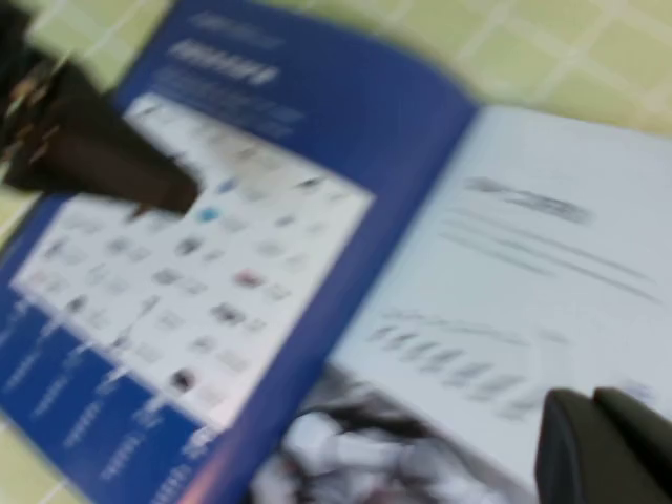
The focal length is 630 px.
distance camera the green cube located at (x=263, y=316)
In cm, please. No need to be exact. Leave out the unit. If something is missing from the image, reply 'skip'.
skip
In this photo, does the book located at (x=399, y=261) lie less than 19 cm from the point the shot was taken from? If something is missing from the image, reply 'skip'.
No
